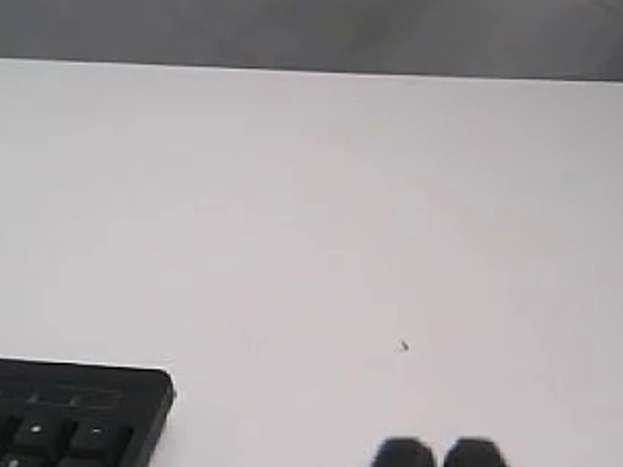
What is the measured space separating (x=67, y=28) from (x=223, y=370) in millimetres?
555

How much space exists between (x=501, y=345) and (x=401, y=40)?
0.49 metres

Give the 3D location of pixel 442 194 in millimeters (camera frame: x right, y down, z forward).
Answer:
(69, -20, 538)

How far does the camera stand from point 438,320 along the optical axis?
442 mm

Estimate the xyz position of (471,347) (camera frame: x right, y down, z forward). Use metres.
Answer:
(0.067, 0.048, 0.424)

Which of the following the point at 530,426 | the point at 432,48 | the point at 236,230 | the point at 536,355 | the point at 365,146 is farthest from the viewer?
the point at 432,48

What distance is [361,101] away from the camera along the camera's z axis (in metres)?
0.64

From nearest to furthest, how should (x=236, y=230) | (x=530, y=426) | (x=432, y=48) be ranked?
(x=530, y=426) < (x=236, y=230) < (x=432, y=48)

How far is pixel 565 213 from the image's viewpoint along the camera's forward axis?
51.9cm

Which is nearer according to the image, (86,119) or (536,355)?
(536,355)

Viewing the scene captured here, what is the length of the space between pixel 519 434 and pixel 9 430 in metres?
0.18

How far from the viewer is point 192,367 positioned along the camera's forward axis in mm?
419

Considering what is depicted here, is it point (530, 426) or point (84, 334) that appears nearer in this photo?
point (530, 426)

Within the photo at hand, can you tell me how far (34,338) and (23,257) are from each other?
2.55 inches

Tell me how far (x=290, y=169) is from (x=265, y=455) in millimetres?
222

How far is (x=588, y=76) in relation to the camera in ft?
2.80

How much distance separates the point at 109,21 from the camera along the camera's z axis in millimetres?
891

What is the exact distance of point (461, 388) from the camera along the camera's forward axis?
402 mm

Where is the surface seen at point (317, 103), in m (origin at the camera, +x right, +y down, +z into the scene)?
(0.004, -0.080, 0.640)

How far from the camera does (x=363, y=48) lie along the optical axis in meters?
0.88

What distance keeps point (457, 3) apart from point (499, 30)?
1.63 inches

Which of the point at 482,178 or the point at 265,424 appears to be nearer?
the point at 265,424

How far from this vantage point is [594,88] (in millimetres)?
657
